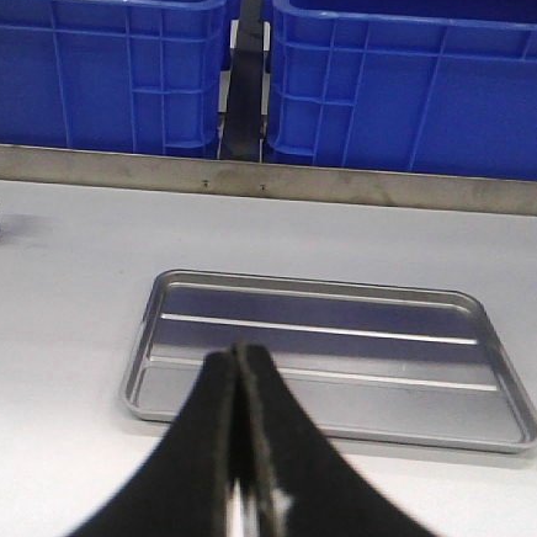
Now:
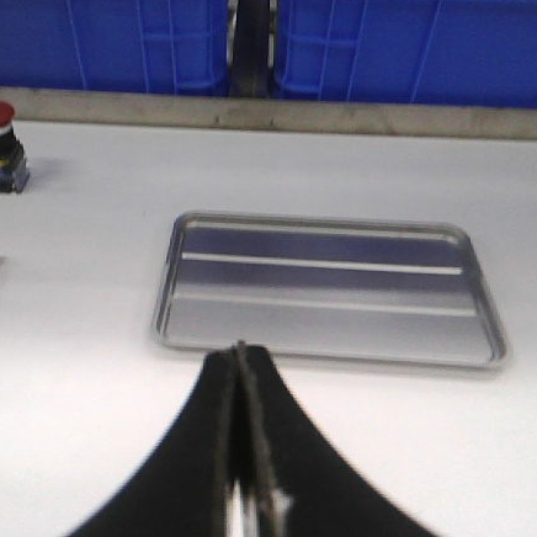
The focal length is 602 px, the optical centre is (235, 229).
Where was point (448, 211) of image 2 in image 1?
[456, 280]
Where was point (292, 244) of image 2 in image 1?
[286, 308]
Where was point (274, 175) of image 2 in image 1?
[265, 238]
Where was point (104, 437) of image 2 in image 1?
[50, 526]
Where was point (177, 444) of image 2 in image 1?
on the gripper
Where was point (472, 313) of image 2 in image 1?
[493, 388]
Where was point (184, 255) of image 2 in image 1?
[163, 316]
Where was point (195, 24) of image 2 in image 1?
[187, 80]
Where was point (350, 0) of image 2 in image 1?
[347, 61]
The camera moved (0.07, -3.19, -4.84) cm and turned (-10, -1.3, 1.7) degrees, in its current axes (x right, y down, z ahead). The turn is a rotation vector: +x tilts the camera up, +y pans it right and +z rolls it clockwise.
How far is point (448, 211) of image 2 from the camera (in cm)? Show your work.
Match in image 1: (456, 280)
Lens distortion: small
Without the rotation = (456, 280) rotated by (10, 1.3, -1.7) degrees = (472, 168)
Parallax in y = 168 − 211 = -43 px
Pixels from centre = 168 − 229 = -61 px
Depth = (focal length × move down − pixels from centre × move ahead) ÷ parallax = (602 × (-3.19) − (-61) × (-4.84)) ÷ (-43) = (-1920.38 − 295.24) ÷ (-43) = -2215.62 ÷ (-43) = 51.5 cm
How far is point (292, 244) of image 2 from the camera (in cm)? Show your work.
Match in image 1: (286, 308)
Lens distortion: small
Without the rotation = (286, 308) rotated by (10, 1.3, -1.7) degrees = (300, 201)
Parallax in y = 201 − 244 = -43 px
Pixels from centre = 201 − 229 = -28 px
Depth = (focal length × move down − pixels from centre × move ahead) ÷ parallax = (602 × (-3.19) − (-28) × (-4.84)) ÷ (-43) = (-1920.38 − 135.52) ÷ (-43) = -2055.9 ÷ (-43) = 47.8 cm
